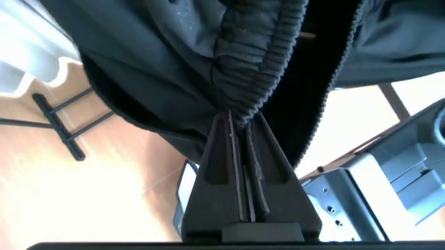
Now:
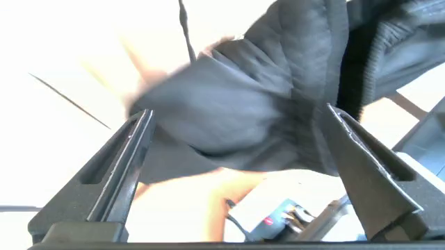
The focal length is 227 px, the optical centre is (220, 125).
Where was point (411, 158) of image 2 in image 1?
[375, 161]
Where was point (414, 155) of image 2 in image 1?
[379, 159]
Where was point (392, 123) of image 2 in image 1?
[367, 103]
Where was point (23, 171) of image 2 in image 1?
out of view
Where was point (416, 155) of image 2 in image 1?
[382, 160]
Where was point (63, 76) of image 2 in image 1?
out of view
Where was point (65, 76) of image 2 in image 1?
out of view
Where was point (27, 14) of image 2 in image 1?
out of view
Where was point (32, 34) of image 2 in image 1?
out of view
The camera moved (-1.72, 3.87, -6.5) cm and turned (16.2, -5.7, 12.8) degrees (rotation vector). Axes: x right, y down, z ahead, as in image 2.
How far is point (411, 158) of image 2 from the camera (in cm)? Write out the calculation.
Same point in image 1: (375, 161)
Lens distortion: small
Without the rotation = (375, 161) rotated by (-16.2, 5.7, -12.8) degrees = (436, 192)
Disparity in y = 192 - 158 = 34 px
Pixels from centre = 192 - 125 = 67 px
Depth = (focal length * move down - pixels from centre * move ahead) / disparity = (227 * 3.87 - 67 * (-6.5)) / 34 = (878.49 - (-435.5)) / 34 = 1313.99 / 34 = 38.6 cm
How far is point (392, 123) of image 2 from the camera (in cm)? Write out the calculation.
Same point in image 1: (367, 103)
Lens distortion: small
Without the rotation = (367, 103) rotated by (-16.2, 5.7, -12.8) degrees = (398, 131)
Disparity in y = 131 - 123 = 8 px, too small to triangulate
Depth by eye ~ 139.2 cm
